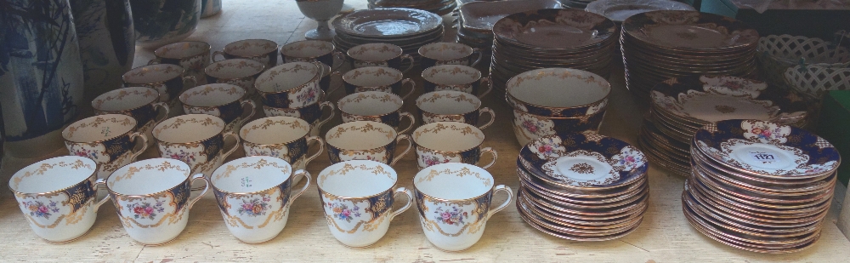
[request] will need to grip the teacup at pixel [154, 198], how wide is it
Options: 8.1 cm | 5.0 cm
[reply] 8.1 cm
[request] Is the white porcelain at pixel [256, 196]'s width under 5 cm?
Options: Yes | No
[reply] No
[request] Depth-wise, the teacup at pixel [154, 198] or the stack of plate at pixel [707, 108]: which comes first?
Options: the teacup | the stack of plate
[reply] the teacup
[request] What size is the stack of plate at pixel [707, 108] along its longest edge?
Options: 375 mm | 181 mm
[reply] 181 mm
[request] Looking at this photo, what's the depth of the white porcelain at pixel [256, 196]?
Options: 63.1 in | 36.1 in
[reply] 36.1 in
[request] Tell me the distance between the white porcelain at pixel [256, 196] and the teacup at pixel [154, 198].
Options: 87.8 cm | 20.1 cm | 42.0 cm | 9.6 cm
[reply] 9.6 cm
